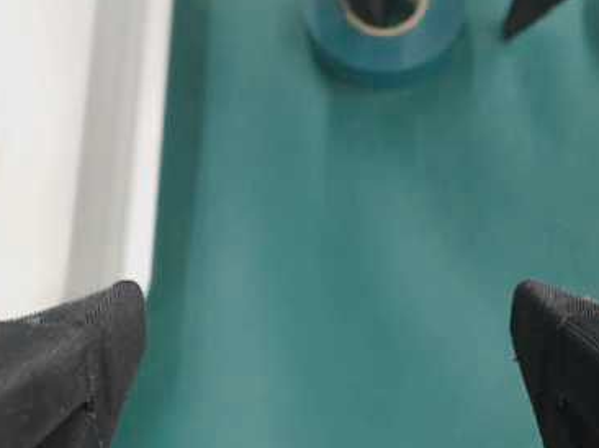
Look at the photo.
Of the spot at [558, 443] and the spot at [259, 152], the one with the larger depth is the spot at [259, 152].
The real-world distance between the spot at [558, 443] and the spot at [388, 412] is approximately twenty-eight centimetres.
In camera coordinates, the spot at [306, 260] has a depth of forty-three centimetres.
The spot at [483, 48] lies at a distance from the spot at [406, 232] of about nine centimetres.
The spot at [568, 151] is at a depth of forty-five centimetres.
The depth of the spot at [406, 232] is forty-four centimetres.
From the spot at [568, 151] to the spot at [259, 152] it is thirteen centimetres.
